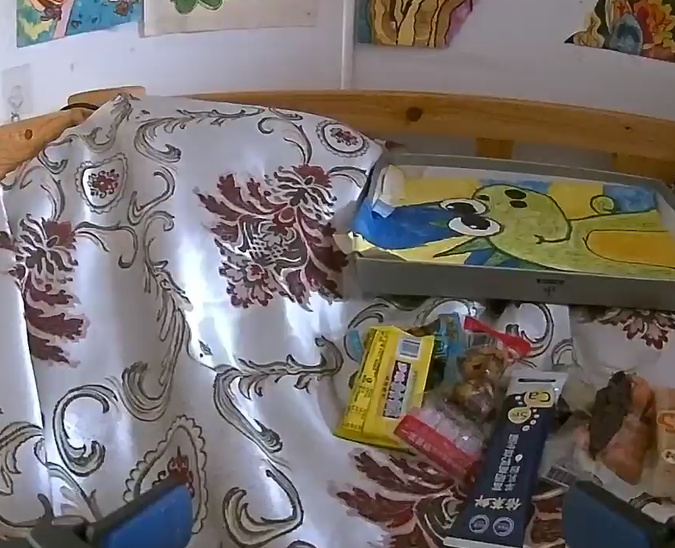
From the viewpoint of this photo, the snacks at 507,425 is 0.38 metres away.
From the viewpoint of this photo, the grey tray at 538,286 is 0.48 metres away.
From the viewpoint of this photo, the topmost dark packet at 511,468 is 0.34 metres away.
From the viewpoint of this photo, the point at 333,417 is 0.40 metres away.
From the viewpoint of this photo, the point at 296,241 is 0.54 metres away.
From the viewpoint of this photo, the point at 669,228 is 0.59 metres away.
